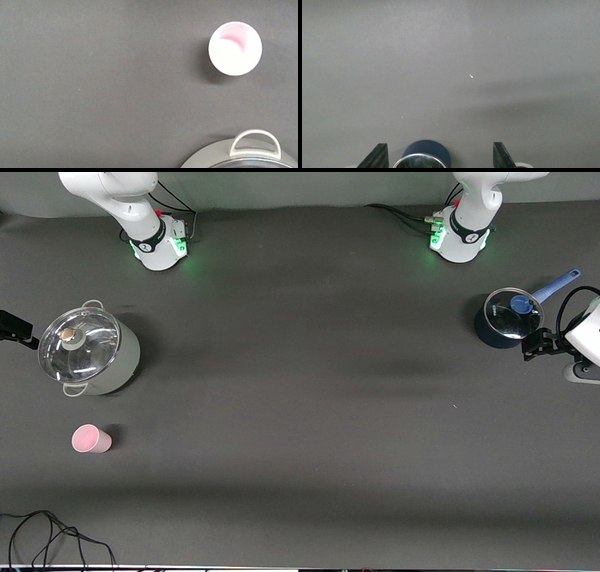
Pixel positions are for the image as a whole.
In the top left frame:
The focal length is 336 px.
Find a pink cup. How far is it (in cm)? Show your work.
Location: (235, 49)
Edges: (235, 22), (235, 75)
Size in pixels = 75 - 22 = 53 px
Actual size: about 7.9 cm
Depth = focal length * actual size / size in pixels = 336 * 7.9 / 53 = 50.1 cm
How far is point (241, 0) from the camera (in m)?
0.553
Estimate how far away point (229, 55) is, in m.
0.548
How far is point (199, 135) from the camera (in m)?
0.584
